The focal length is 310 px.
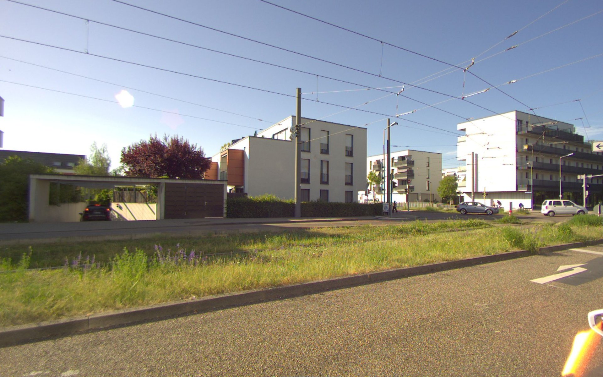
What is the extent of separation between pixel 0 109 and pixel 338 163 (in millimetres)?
31917

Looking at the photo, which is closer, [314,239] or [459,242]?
[459,242]

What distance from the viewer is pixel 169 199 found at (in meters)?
20.3

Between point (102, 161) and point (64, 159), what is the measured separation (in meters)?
17.0

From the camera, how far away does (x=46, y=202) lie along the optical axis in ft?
63.4

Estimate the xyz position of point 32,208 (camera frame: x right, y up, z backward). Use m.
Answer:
(-14.93, -0.94, -17.03)

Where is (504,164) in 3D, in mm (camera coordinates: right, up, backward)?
(35102, 4456, -54036)

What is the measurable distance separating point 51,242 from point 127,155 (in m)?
23.8

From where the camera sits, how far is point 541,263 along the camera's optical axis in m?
6.82

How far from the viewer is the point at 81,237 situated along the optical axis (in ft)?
33.5

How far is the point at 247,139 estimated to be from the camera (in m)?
26.8

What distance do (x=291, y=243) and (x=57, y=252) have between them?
6148 mm

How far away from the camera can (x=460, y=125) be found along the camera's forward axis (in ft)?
202

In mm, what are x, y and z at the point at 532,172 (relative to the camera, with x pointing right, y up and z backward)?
(41411, 3185, -55923)

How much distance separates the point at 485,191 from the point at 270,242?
6045 centimetres

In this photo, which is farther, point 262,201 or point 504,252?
point 262,201

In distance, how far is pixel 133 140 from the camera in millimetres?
31072

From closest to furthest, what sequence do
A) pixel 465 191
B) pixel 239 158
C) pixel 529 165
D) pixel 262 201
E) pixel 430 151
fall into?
pixel 262 201
pixel 239 158
pixel 529 165
pixel 465 191
pixel 430 151

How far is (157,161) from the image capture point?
2708 centimetres

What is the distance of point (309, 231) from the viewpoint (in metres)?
12.9

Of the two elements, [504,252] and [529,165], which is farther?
[529,165]

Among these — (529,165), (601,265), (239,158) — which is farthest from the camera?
(529,165)

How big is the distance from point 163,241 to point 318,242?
4.94 meters
